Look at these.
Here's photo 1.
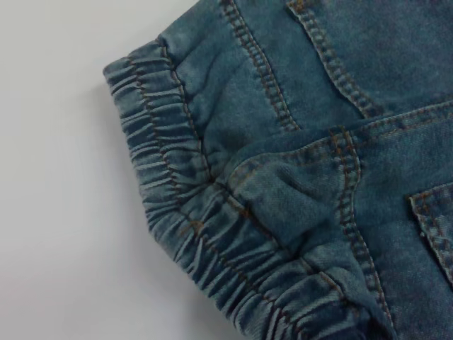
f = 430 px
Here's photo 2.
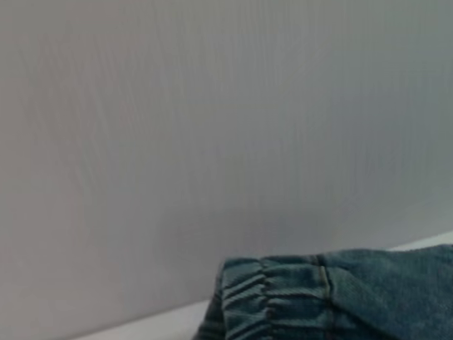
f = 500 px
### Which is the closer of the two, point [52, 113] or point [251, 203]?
The nearer one is point [52, 113].

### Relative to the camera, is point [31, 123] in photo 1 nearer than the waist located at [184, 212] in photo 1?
Nope

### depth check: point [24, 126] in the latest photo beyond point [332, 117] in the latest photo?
Nope

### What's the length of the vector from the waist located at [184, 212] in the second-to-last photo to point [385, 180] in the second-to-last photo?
Close to 116 mm.

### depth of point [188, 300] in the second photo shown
It's roughly 297 mm from the lens.

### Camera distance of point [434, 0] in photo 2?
I'd estimate 235 mm.

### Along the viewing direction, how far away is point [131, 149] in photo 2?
235 mm from the camera.

